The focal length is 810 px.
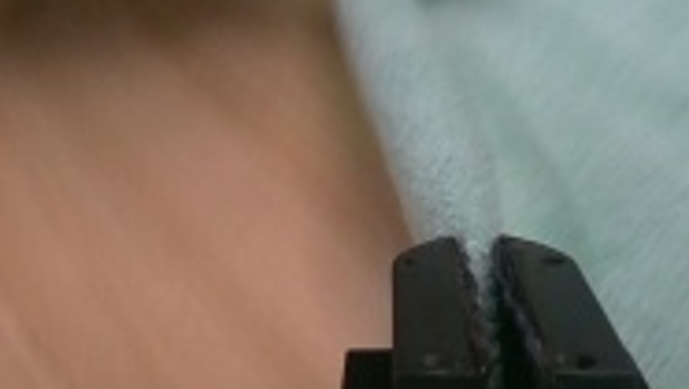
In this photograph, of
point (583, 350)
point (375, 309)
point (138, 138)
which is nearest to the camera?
point (583, 350)

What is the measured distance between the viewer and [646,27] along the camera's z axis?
0.614 ft

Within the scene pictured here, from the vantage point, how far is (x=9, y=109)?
0.728ft

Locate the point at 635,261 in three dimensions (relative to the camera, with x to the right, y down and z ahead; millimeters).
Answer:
(54, 12, 145)

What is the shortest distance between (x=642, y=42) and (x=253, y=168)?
95mm

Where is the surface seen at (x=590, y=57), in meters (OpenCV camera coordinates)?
(0.057, -0.032, 0.186)

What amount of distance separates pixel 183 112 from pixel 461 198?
0.09 metres

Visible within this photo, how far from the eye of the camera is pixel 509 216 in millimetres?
161

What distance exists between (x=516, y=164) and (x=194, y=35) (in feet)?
0.33

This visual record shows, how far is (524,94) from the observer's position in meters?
0.18

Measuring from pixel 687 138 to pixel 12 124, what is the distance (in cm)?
16.6

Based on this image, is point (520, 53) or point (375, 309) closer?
point (375, 309)

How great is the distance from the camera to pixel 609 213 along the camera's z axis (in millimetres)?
158

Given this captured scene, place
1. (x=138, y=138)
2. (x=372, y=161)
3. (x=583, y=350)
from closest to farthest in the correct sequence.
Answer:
(x=583, y=350) < (x=372, y=161) < (x=138, y=138)

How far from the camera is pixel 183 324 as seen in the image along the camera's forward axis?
16.8 centimetres

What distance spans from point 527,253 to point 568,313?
2.0 cm

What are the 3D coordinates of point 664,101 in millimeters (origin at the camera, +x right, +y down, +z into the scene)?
(70, -20, 173)

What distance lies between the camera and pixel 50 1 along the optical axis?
0.25 meters

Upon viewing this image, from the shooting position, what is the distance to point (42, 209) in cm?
19.7

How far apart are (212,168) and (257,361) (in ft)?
0.17

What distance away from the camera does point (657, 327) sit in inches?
5.13

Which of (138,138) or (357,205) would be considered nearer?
(357,205)

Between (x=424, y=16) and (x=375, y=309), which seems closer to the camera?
(x=375, y=309)
